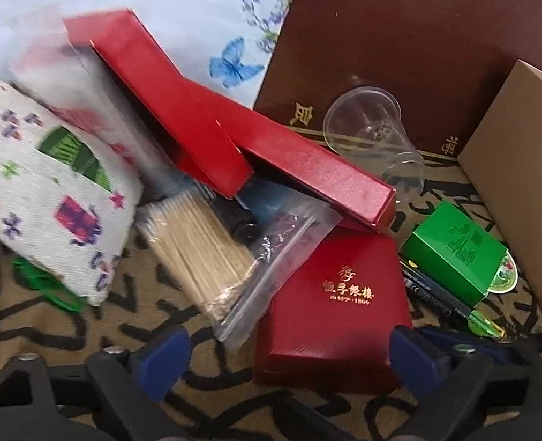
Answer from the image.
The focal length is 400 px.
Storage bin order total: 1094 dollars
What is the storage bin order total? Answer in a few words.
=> 1094 dollars
Need to know the nearer one: point 266,330 or the small green carton near 455,246. Answer in a sentence.
=> Of point 266,330 and the small green carton near 455,246, nearest the camera position is point 266,330.
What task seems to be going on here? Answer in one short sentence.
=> A gripper seems to be reaching for an item in a cluttered pile.
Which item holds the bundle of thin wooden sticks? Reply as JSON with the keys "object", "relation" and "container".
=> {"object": "thin wooden sticks", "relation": "in", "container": "clear plastic bag"}
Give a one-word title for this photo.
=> Clutter
distance camera point 205,324
Answer in a sentence.
=> Point 205,324 is at a depth of 7.1in.
